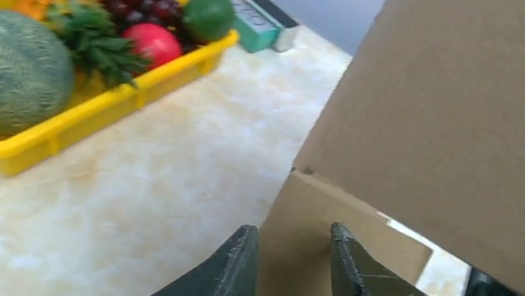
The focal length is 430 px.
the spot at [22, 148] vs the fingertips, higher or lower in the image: Higher.
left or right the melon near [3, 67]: Left.
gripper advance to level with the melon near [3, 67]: 241mm.
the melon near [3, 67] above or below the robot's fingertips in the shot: Above.
